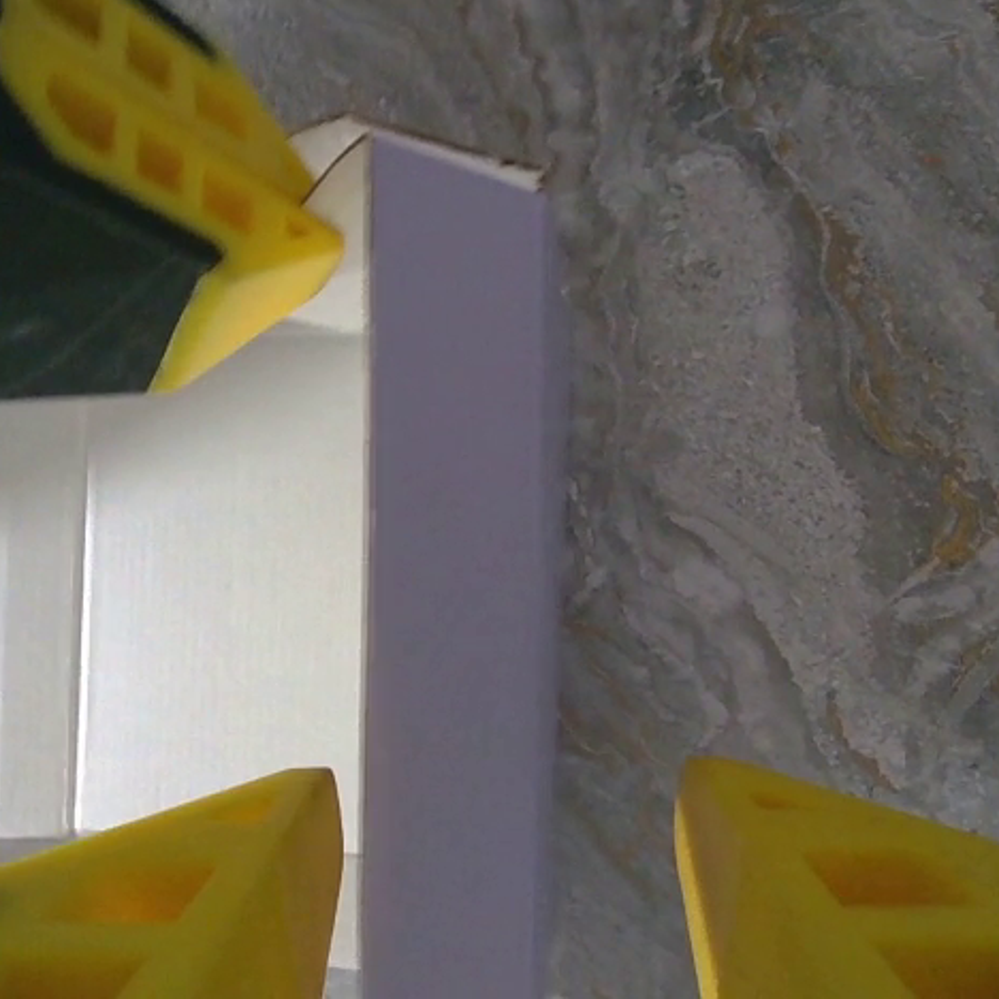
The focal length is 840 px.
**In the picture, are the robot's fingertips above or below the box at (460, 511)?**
The robot's fingertips appear below the box at (460, 511) in the picture.

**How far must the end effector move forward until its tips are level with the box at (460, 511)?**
0.055 metres ahead.

